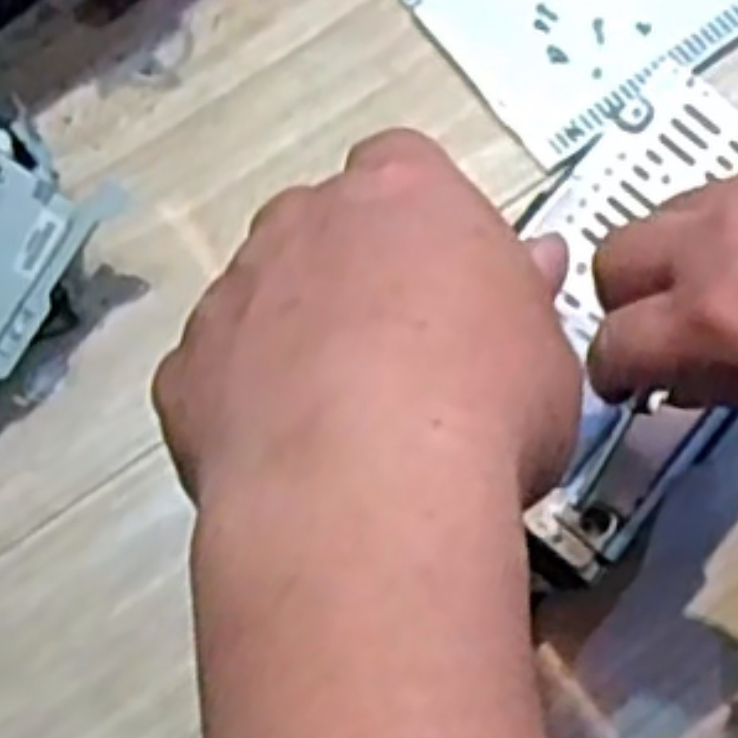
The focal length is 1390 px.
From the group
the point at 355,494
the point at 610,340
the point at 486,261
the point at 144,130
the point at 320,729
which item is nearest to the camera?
the point at 320,729

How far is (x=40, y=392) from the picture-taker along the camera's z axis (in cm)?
72.5

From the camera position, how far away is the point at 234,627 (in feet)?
0.726

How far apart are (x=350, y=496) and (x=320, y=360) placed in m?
0.031

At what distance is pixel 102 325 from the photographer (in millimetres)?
735

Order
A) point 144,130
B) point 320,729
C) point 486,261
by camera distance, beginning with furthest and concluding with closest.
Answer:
point 144,130
point 486,261
point 320,729

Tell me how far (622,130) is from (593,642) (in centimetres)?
26.6

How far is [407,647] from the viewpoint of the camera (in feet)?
0.678

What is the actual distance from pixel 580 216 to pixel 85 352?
310mm

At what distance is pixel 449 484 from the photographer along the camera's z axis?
0.222 meters

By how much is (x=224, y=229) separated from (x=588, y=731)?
1.051 ft

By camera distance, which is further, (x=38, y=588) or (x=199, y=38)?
(x=199, y=38)

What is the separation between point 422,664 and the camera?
20.5 cm

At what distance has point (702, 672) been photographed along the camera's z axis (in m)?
0.670

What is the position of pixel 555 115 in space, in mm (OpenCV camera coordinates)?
(100, -135, 751)

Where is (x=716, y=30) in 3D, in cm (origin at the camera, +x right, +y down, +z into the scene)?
(18.9, -18.3, 76.7)

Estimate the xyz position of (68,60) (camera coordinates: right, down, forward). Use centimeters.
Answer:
(-16.8, -17.2, 78.7)

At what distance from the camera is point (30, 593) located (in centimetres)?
69.5

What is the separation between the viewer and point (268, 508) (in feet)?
0.740

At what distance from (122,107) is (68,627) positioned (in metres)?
0.286

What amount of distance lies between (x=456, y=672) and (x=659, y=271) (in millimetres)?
210

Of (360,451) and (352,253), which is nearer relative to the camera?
(360,451)
